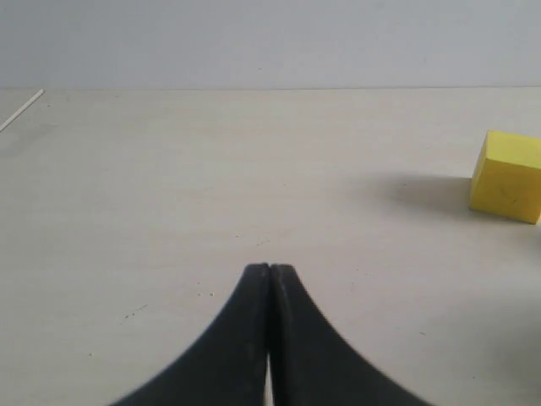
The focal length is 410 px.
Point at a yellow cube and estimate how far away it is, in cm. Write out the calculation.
Location: (507, 176)
Endpoints: (503, 216), (517, 135)
Apparent size = sqrt((517 - 503)^2 + (216 - 135)^2) = 82 px
Physical size: about 8.2 cm
Distance = focal length * physical size / apparent size = 410 * 8.2 / 82 = 41.0 cm
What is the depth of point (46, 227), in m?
0.405
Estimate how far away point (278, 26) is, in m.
0.610
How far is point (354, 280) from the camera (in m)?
0.346
